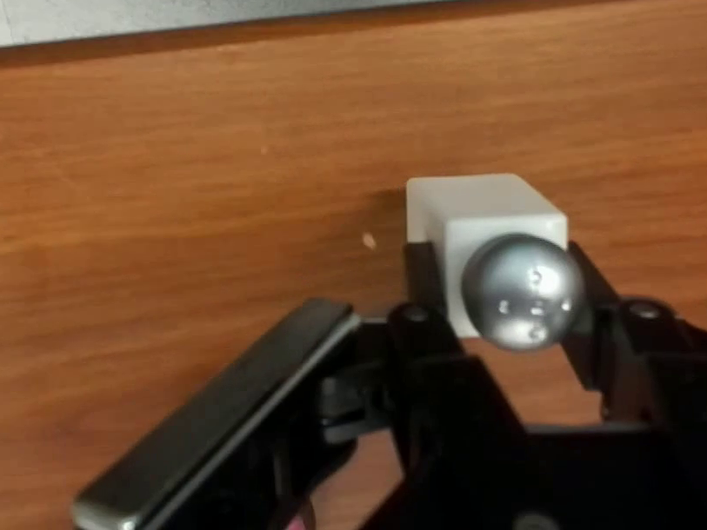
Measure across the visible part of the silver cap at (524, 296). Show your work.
True size ~ 2.6 cm
Opposite edges: (511, 235), (536, 347)
Size in the image = sqrt((536 - 511)**2 + (347 - 235)**2) = 115 px
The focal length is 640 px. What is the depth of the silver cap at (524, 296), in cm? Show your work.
Distance from the camera = focal length * true size / size in the image = 640 * 2.6 / 115 = 14.5 cm
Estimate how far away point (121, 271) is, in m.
0.219
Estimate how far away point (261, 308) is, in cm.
22.8
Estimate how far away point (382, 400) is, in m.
0.122
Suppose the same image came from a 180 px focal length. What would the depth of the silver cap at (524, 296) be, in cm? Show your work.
Distance from the camera = focal length * true size / size in the image = 180 * 2.6 / 115 = 4.1 cm
